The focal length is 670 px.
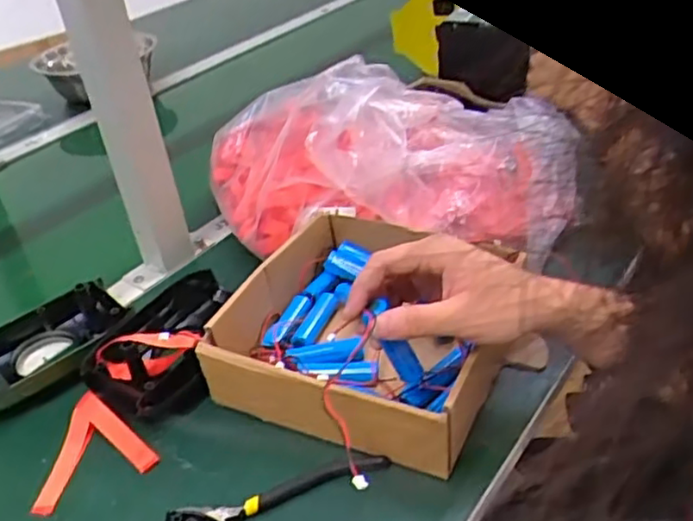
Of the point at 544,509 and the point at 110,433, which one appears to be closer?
the point at 110,433

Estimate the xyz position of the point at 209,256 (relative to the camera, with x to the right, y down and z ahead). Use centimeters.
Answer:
(-14.4, -0.4, 70.6)

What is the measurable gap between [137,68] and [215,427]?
32.7 centimetres

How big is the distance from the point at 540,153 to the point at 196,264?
36.6 centimetres

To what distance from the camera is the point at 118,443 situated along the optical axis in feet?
1.711

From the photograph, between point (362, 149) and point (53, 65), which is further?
point (53, 65)

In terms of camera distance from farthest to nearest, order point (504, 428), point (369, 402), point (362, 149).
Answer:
point (362, 149), point (504, 428), point (369, 402)

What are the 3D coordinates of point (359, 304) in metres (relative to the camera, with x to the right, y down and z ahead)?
(0.009, 0.030, 0.453)

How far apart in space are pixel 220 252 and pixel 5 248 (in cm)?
38.0

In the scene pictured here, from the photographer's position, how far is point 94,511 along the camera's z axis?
479 millimetres

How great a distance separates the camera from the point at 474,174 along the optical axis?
65.7 centimetres

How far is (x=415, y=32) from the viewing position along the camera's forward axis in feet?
3.139

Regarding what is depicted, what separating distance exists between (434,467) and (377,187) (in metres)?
0.281

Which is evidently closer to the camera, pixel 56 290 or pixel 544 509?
pixel 544 509

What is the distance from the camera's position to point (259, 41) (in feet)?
4.081

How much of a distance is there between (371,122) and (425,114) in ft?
0.244

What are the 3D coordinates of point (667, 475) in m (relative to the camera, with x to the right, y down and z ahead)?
(0.306, 0.205, 0.638)

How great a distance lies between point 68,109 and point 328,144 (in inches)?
28.48

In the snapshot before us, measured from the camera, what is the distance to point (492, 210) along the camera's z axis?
2.095 feet

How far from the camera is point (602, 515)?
641mm

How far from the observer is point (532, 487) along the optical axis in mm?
641

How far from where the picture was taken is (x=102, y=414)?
1.760 feet

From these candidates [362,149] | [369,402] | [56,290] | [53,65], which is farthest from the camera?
[53,65]
